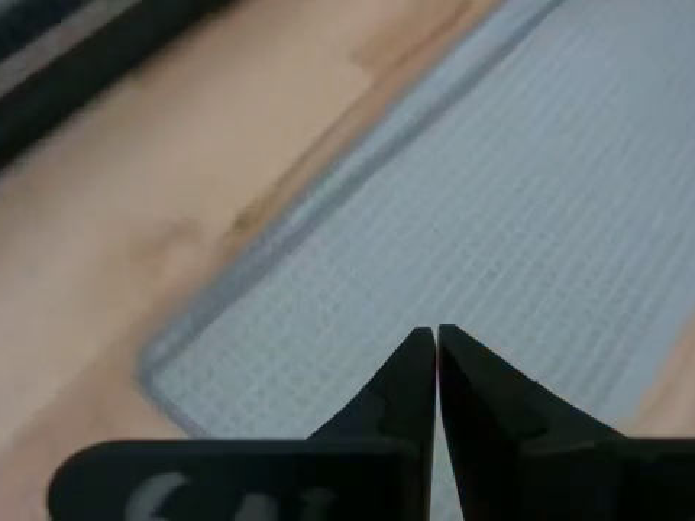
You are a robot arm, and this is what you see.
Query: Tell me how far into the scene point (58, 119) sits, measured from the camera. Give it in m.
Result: 0.238 metres
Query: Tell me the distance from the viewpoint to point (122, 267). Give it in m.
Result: 0.219 metres
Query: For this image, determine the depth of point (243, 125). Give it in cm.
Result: 24.5 centimetres
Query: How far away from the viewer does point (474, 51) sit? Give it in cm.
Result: 26.6 centimetres
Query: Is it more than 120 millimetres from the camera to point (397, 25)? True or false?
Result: true
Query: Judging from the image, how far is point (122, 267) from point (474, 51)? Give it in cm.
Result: 21.9 centimetres
